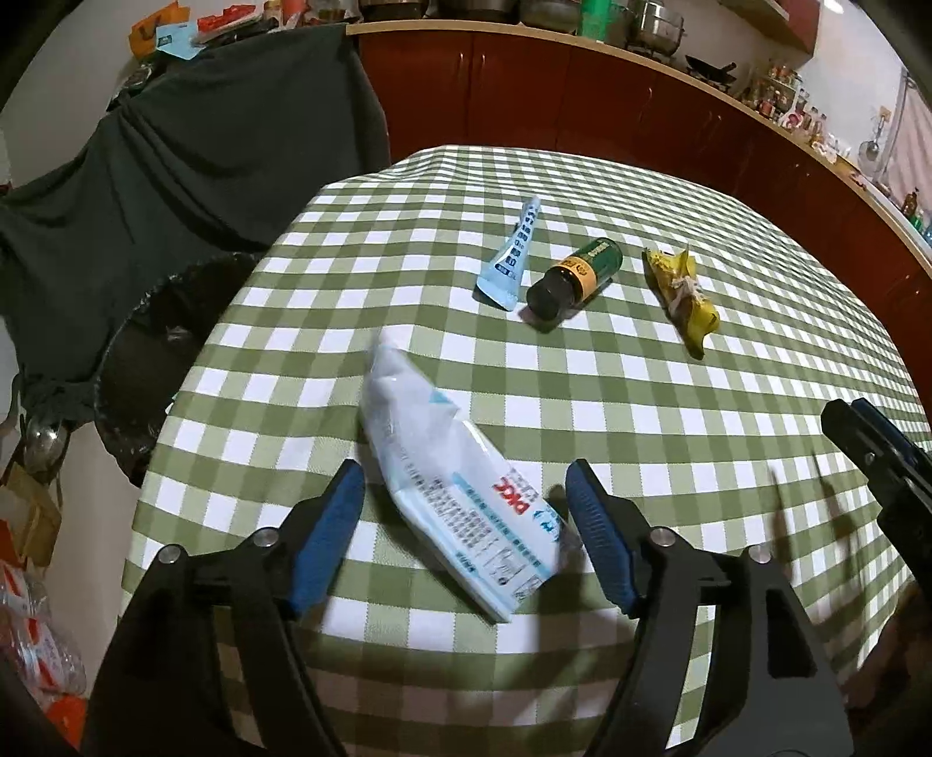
Toward the dark cloth at pixel (202,166): must the bottle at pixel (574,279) shift left or right in the frame? left
Would the bottle turn out narrow enough for fingers spreading to 5 cm? yes
Does sliding the bottle across to the dark cloth at pixel (202,166) bring it closer to the camera or take it farther from the camera? farther
